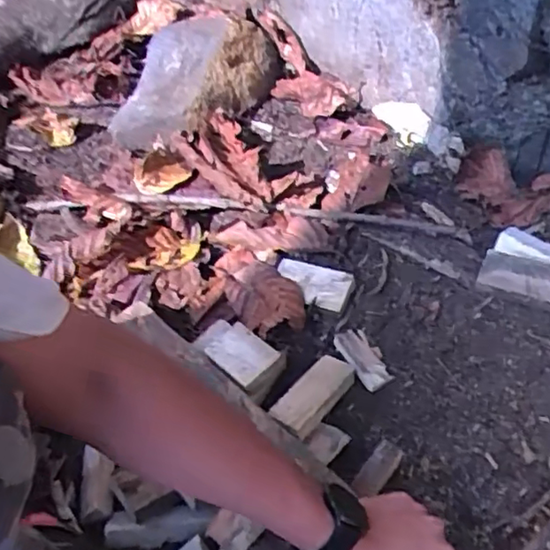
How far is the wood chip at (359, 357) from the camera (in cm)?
71.5
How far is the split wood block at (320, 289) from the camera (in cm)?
77.1
